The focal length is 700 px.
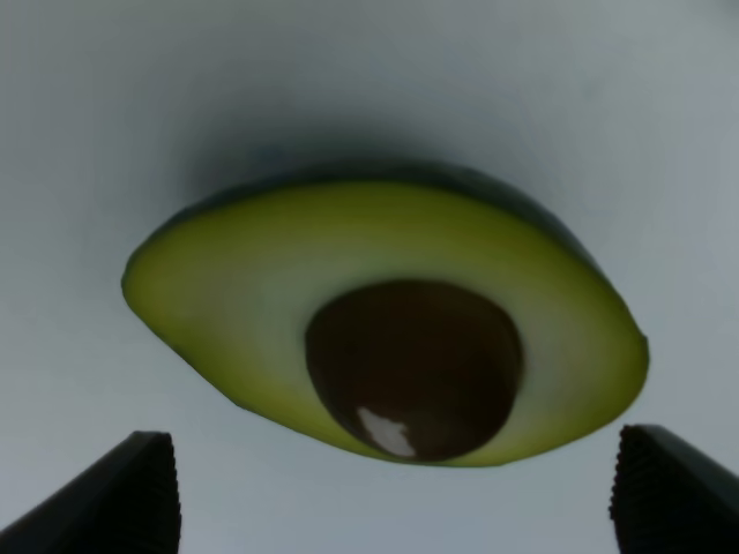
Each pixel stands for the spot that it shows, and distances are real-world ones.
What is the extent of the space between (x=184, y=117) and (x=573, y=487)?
5.75 inches

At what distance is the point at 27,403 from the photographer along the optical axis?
0.555 ft

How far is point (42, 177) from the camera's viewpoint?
14.5 cm

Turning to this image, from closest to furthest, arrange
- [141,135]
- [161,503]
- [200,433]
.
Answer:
[161,503], [141,135], [200,433]

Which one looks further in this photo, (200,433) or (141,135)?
(200,433)

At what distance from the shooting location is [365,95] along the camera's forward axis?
0.477 ft

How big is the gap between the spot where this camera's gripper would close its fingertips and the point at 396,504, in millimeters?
80

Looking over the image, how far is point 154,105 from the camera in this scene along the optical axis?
14.2 centimetres

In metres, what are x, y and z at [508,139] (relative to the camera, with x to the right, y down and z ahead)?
(0.029, -0.031, 0.153)

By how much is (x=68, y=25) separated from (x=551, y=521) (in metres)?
0.179

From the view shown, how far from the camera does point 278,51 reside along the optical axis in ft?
0.458

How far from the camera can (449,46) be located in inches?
5.62

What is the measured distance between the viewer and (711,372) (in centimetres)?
18.7

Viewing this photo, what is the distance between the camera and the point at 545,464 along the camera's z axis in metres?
0.199

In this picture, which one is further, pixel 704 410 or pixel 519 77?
pixel 704 410

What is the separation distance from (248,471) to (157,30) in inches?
4.35

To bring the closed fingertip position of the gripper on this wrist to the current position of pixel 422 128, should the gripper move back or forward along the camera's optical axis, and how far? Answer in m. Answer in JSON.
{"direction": "forward", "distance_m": 0.026}

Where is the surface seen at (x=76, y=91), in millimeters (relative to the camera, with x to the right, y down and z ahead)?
(-59, -37, 139)

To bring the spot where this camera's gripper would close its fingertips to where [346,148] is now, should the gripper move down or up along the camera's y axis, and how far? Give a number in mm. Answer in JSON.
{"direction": "up", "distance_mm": 59}

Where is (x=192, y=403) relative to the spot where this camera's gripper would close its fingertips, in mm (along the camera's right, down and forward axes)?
(-49, 0, 50)

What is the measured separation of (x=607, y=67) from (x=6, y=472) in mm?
172

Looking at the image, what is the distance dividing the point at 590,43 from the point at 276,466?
0.127m

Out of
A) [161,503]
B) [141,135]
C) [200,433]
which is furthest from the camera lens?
[200,433]

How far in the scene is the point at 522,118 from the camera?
151 mm

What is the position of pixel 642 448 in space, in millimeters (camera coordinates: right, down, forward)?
(42, 26, 110)

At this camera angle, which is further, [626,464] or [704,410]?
[704,410]

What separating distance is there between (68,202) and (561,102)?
10.6cm
